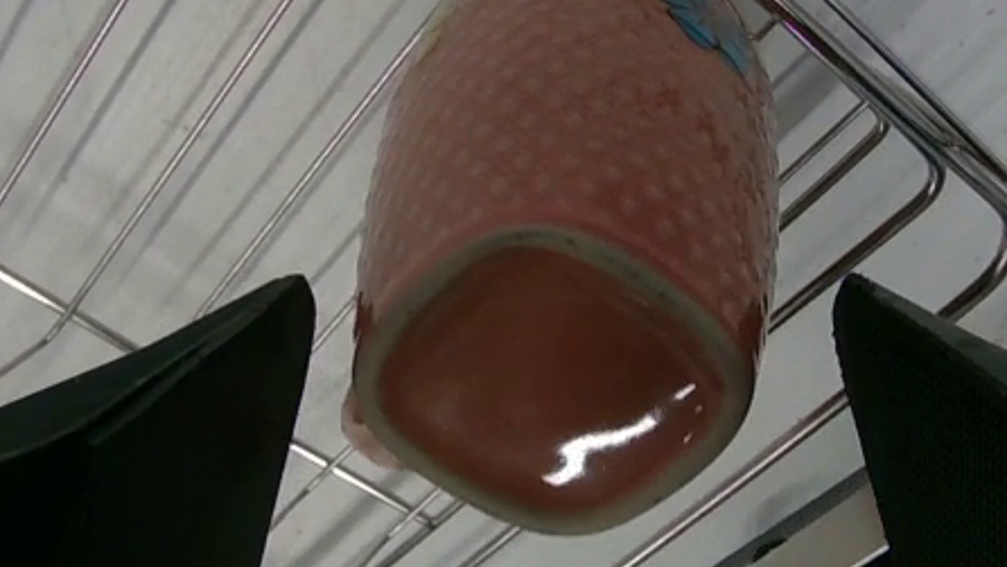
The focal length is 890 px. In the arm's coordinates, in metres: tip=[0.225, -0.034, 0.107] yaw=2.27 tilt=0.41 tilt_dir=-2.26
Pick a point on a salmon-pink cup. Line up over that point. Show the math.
Salmon-pink cup: at (565, 274)
Going straight down, the gripper lands at: (567, 276)
Offset right in the image ≈ 0.003 m
Offset up in the image ≈ 0.022 m
Image right, in the arm's axes = (cos(yaw), sin(yaw)) = (cos(2.27), sin(2.27)) = (-0.644, 0.765)
Image up, in the arm's axes = (-sin(yaw), cos(yaw)) = (-0.765, -0.644)
Move = offset right × image right + offset up × image up = 0.003 × (-0.644, 0.765) + 0.022 × (-0.765, -0.644) = (-0.019, -0.012) m
New position = tip + move = (0.225, -0.034) + (-0.019, -0.012) = (0.206, -0.046) m
Length of the move = √((-0.019)² + (-0.012)²) = 0.022 m
Lined up before the move (within 0.02 m)? 0.022 ≥ 0.02, so no
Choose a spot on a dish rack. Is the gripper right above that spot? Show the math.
Dish rack: at (168, 168)
Going straight down, the gripper lands at: (567, 276)
Offset right in the image ≈ -0.126 m
Offset up in the image ≈ -0.034 m, after correcting for the viewing angle (in raw pixels, the point is above the landing spot)
Image right, in the arm's axes = (cos(yaw), sin(yaw)) = (cos(2.27), sin(2.27)) = (-0.644, 0.765)
Image up, in the arm's axes = (-sin(yaw), cos(yaw)) = (-0.765, -0.644)
Move = offset right × image right + offset up × image up = -0.126 × (-0.644, 0.765) + (-0.034) × (-0.765, -0.644) = (0.107, -0.074) m
New position = tip + move = (0.225, -0.034) + (0.107, -0.074) = (0.332, -0.108) m
Length of the move = √(0.107² + (-0.074)²) = 0.130 m
Lined up (within 0.02 m)? 0.130 ≥ 0.02, so no
